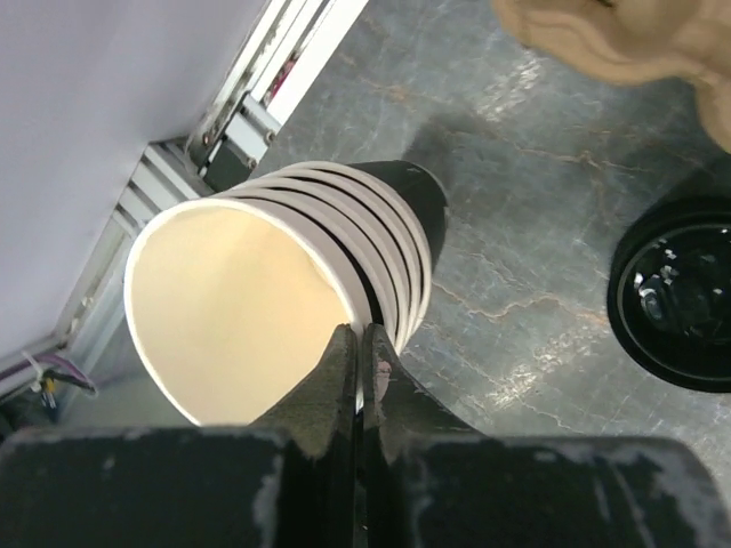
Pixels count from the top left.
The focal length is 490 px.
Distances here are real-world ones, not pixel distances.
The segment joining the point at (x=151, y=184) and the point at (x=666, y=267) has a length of 0.390 m.
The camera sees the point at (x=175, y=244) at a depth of 0.165 m.
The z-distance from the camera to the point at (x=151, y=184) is 0.428 m.
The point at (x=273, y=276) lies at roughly 0.205 m from the camera.
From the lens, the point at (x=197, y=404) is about 0.173 m away.
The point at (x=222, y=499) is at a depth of 0.030 m.
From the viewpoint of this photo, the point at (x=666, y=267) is 0.247 m away.
